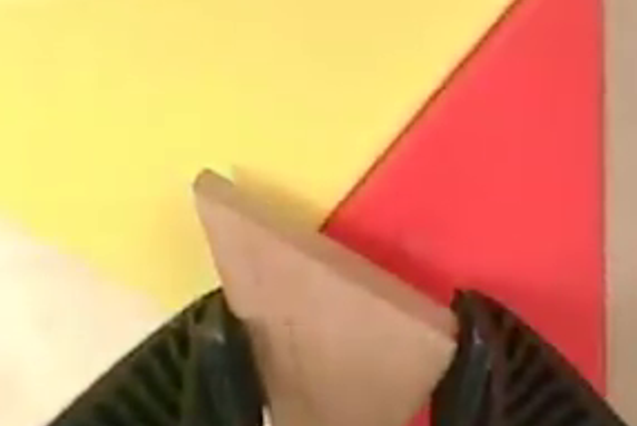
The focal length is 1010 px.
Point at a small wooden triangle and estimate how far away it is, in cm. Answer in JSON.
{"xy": [357, 344], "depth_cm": 12.3}
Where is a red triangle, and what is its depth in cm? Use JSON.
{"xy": [484, 199], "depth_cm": 13.5}
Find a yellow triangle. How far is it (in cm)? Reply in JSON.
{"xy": [74, 99], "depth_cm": 12.3}
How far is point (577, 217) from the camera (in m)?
0.138
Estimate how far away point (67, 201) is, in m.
0.129
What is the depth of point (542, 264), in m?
0.140
